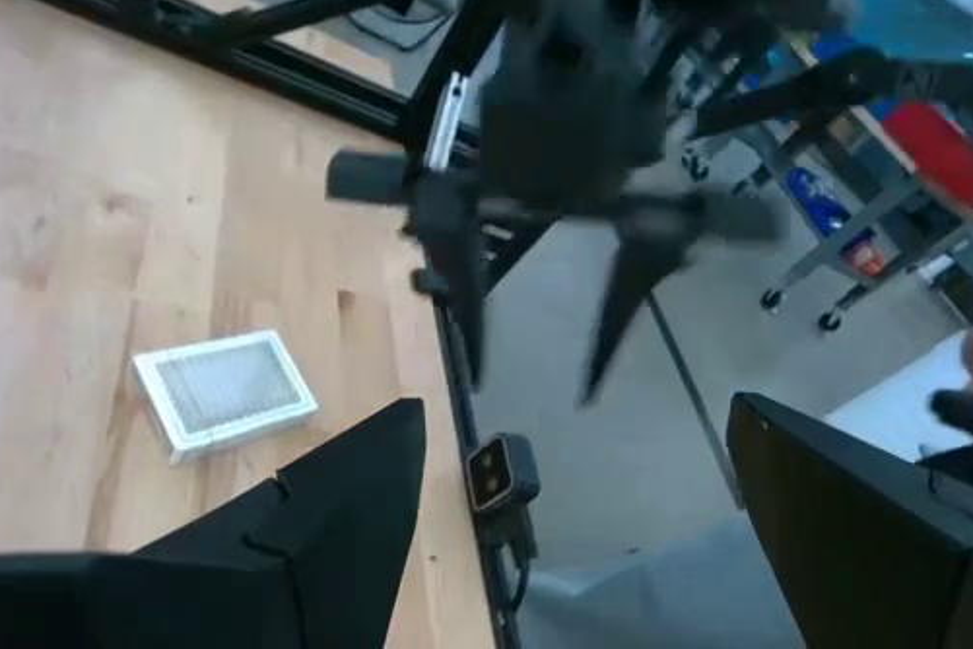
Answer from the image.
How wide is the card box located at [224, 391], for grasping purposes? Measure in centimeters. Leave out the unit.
8.7
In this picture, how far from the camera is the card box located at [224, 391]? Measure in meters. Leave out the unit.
0.378
